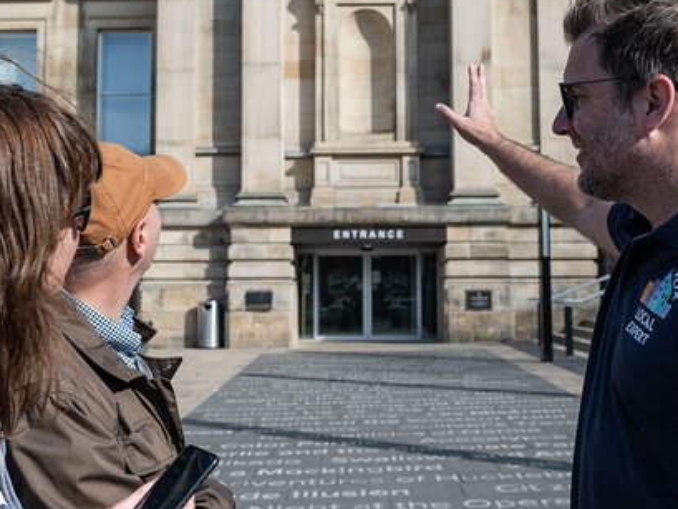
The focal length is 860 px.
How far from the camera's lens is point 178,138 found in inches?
777

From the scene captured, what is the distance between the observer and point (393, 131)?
1978cm

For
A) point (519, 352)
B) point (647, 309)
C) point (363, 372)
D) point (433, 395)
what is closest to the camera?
point (647, 309)

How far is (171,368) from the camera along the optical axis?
8.53ft

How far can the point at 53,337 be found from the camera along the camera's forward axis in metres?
1.46

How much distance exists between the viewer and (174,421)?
2.31 meters

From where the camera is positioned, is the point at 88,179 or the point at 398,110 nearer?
the point at 88,179

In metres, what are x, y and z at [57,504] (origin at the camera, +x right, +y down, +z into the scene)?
(-0.62, 0.55, 1.88)

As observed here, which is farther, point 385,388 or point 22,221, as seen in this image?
point 385,388

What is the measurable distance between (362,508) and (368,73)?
15614 millimetres

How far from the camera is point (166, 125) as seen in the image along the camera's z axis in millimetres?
19654

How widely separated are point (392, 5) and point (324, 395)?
11762 millimetres

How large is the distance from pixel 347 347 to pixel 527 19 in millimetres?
8591

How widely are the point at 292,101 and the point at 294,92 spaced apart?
23 centimetres

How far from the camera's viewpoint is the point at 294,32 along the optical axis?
19.9m

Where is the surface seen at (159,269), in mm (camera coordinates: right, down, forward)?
(-4044, 336, 19320)

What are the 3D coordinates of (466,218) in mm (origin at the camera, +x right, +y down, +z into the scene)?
(2769, -794, 18678)

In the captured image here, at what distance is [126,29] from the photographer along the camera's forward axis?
21.6m

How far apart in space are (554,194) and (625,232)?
0.83m

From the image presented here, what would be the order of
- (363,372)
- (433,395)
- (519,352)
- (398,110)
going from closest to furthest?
1. (433,395)
2. (363,372)
3. (519,352)
4. (398,110)

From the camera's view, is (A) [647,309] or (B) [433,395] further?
(B) [433,395]

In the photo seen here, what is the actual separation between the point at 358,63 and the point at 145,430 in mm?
18644

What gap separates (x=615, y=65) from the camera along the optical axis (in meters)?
1.92
